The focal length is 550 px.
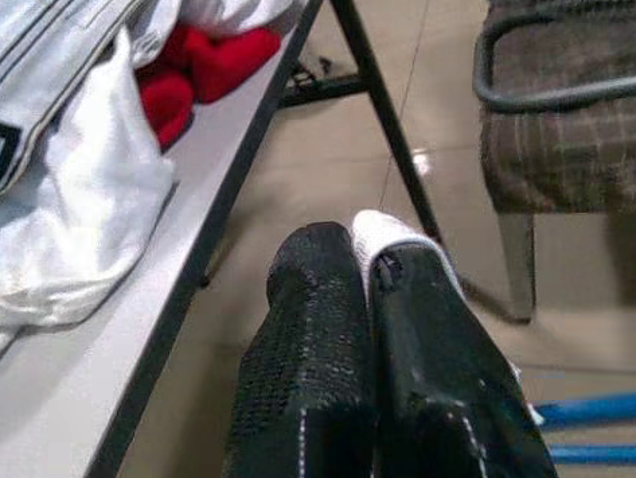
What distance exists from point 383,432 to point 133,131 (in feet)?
0.876

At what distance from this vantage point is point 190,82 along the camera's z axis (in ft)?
1.199

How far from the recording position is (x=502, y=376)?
62 mm

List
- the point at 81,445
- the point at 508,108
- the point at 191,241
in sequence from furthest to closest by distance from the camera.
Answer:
the point at 508,108 → the point at 191,241 → the point at 81,445

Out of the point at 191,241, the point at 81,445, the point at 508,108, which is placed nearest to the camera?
the point at 81,445

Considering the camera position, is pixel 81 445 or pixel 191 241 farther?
pixel 191 241

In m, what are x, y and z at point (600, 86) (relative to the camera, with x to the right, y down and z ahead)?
(0.332, -0.178, 0.638)

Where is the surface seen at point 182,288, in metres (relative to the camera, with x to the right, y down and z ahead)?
(-0.067, 0.025, 0.268)

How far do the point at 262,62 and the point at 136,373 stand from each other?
0.779ft

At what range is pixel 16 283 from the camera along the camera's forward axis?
0.868 ft

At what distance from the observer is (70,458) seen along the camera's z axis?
0.715 ft

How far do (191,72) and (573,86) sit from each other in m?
0.509

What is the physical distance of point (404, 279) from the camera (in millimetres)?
72

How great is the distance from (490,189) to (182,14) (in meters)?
0.495

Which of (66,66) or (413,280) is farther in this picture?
(66,66)

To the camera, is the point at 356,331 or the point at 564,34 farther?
the point at 564,34

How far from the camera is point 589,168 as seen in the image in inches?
25.54

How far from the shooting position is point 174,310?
261mm

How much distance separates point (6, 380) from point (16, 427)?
1.26 inches

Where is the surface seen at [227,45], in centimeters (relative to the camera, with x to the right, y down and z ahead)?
(-6.3, -13.4, 37.3)

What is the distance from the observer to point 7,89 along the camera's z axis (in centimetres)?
27.6

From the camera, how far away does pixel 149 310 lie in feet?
0.852

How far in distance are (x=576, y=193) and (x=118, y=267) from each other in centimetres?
58.8
